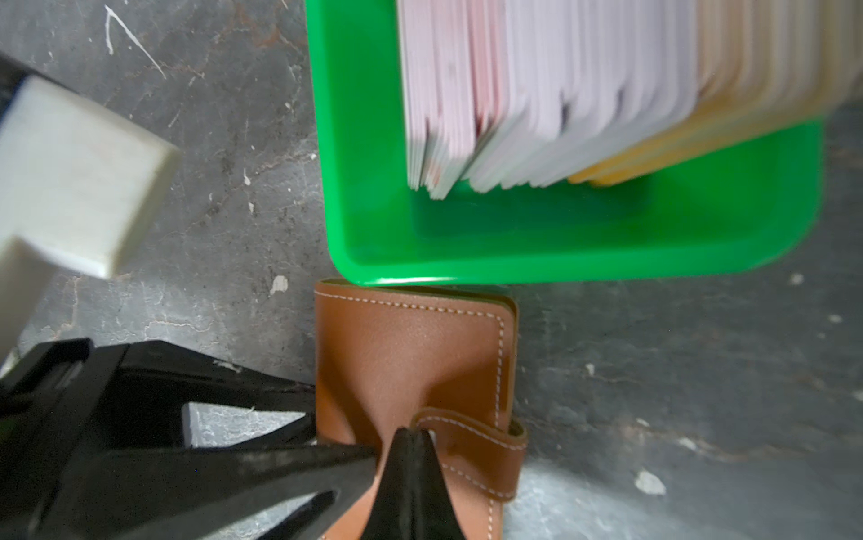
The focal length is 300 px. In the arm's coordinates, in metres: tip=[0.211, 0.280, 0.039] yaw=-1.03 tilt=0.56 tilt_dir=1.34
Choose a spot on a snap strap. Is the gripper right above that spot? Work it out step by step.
Snap strap: pixel (480, 449)
Where the gripper would land: (421, 425)
Offset right in the picture ≈ 0.020 m
Offset up in the picture ≈ -0.003 m
Picture right, in the arm's axes = (cos(yaw), sin(yaw)) = (cos(-1.03), sin(-1.03)) = (0.515, -0.857)
Picture up, in the arm's axes = (-sin(yaw), cos(yaw)) = (0.857, 0.515)
Move = offset right * picture right + offset up * picture up = 0.020 * (0.515, -0.857) + (-0.003) * (0.857, 0.515) = (0.008, -0.019) m
Target = tip + move = (0.211, 0.280) + (0.008, -0.019) = (0.219, 0.261) m
Distance to move = sqrt(0.008^2 + (-0.019)^2) = 0.021 m
Lined up (within 0.02 m)? 0.021 >= 0.02, so no
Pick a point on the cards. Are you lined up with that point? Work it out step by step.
Cards: pixel (536, 93)
Where the gripper would land: (421, 425)
Offset right in the picture ≈ 0.036 m
Offset up in the picture ≈ 0.082 m
Picture right, in the arm's axes = (cos(yaw), sin(yaw)) = (cos(-1.03), sin(-1.03)) = (0.515, -0.857)
Picture up, in the arm's axes = (-sin(yaw), cos(yaw)) = (0.857, 0.515)
Move = offset right * picture right + offset up * picture up = 0.036 * (0.515, -0.857) + 0.082 * (0.857, 0.515) = (0.089, 0.011) m
Target = tip + move = (0.211, 0.280) + (0.089, 0.011) = (0.300, 0.291) m
Distance to move = sqrt(0.089^2 + 0.011^2) = 0.090 m
Lined up (within 0.02 m)? 0.090 >= 0.02, so no
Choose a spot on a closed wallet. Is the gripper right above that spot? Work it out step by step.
Closed wallet: pixel (411, 355)
Where the gripper would land: (421, 425)
Offset right in the picture ≈ -0.004 m
Offset up in the picture ≈ 0.023 m
Picture right, in the arm's axes = (cos(yaw), sin(yaw)) = (cos(-1.03), sin(-1.03)) = (0.515, -0.857)
Picture up, in the arm's axes = (-sin(yaw), cos(yaw)) = (0.857, 0.515)
Move = offset right * picture right + offset up * picture up = -0.004 * (0.515, -0.857) + 0.023 * (0.857, 0.515) = (0.018, 0.015) m
Target = tip + move = (0.211, 0.280) + (0.018, 0.015) = (0.229, 0.295) m
Distance to move = sqrt(0.018^2 + 0.015^2) = 0.023 m
Lined up (within 0.02 m)? 0.023 >= 0.02, so no
